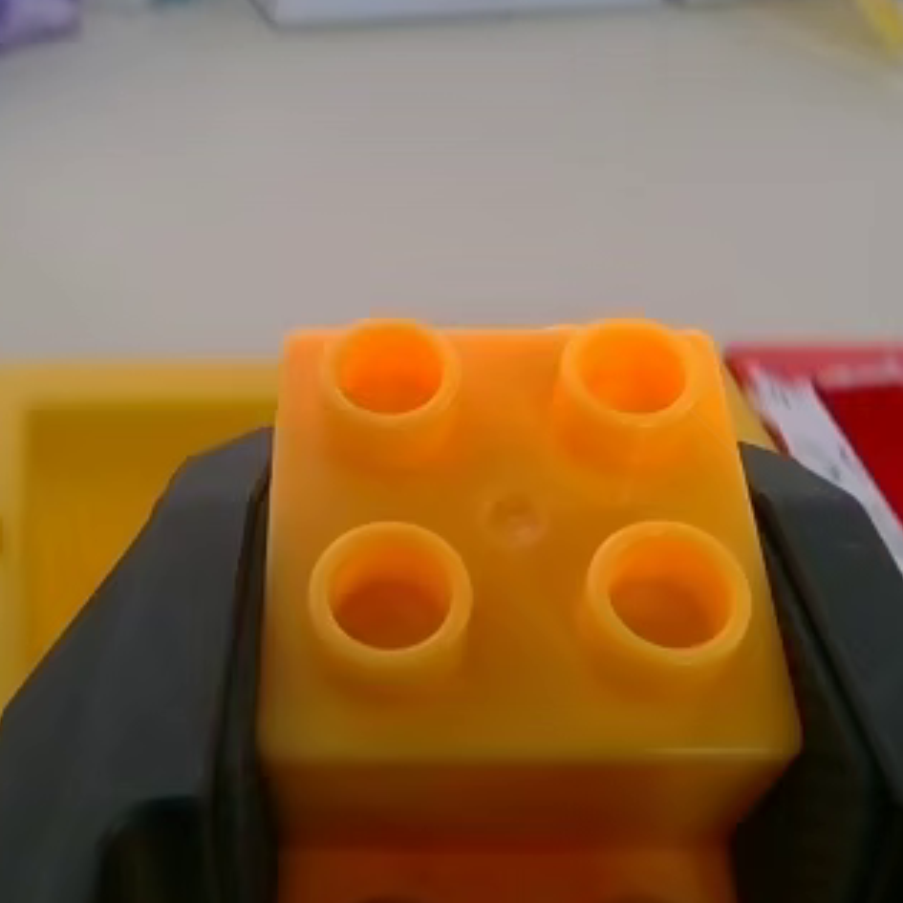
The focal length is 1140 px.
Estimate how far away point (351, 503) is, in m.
0.074
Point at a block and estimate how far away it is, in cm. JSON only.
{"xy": [520, 629], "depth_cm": 6.8}
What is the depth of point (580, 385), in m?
0.075
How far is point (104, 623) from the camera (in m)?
0.068
